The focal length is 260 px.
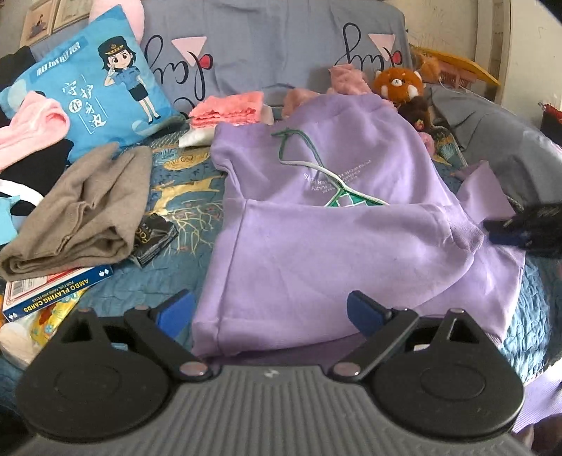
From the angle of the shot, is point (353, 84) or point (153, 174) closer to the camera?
point (153, 174)

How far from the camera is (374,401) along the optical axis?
0.047 metres

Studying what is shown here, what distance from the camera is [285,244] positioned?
0.264 meters

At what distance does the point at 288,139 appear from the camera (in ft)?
1.482

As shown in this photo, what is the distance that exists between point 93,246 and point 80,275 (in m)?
0.040

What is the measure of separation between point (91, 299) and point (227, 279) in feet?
0.572

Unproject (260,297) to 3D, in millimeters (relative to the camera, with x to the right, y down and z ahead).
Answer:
(-10, 60, 228)

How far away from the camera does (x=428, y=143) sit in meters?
0.451

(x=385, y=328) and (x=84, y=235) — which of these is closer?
(x=385, y=328)

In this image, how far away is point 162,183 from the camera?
1.396ft

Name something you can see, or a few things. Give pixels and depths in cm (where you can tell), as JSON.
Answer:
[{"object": "quilted bed", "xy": [183, 281], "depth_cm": 26.3}, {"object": "tan knit", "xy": [84, 217]}, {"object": "soft purple hoodie", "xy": [316, 245], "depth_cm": 25.9}]

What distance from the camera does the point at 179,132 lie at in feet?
2.056

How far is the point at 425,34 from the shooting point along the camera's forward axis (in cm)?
73.0

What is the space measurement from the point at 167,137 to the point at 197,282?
498 mm

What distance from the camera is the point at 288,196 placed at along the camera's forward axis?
1.121 feet

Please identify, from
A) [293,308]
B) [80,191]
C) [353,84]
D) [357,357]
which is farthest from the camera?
[353,84]

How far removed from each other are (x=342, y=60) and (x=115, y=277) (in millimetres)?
806

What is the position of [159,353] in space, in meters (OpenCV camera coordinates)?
(-0.032, 0.035, 0.064)
